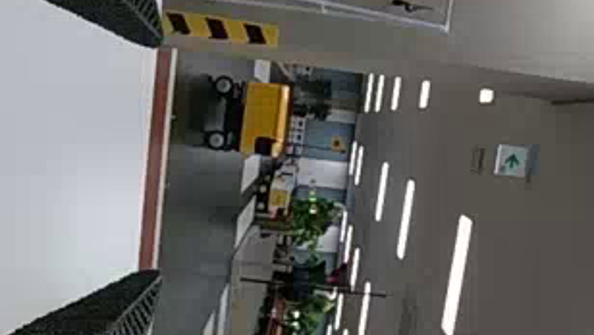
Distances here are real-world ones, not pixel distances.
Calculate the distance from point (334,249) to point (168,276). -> ~19.0 ft
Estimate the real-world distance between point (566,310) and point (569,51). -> ~5.2 ft
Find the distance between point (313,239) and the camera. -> ~27.7 ft
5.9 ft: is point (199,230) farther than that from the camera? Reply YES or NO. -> YES
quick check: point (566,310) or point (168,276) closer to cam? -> point (566,310)
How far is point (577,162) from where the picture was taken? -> ~8.2 ft
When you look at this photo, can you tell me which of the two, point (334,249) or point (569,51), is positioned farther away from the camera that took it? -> point (334,249)
